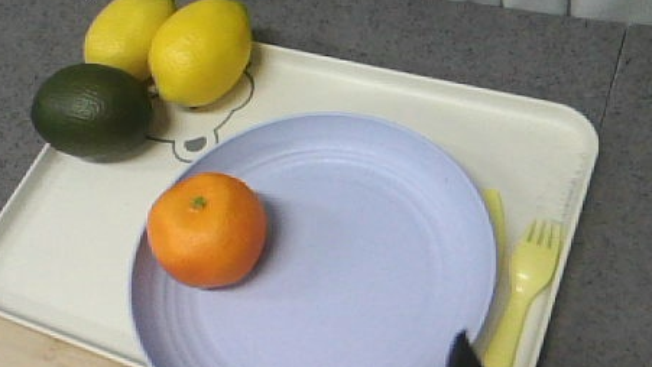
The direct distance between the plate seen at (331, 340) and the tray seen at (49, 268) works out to 0.20 m.
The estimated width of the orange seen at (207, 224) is 0.07 m.
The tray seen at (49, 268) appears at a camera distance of 0.49 m.
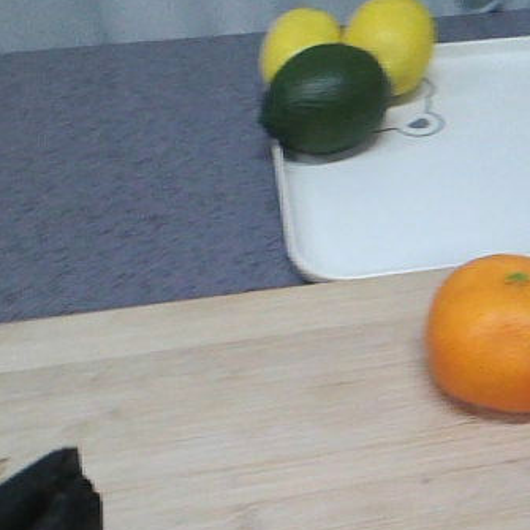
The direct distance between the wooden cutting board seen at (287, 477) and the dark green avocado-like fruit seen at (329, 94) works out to 0.26 m.
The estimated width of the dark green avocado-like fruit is 0.07 m.
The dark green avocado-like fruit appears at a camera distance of 0.49 m.
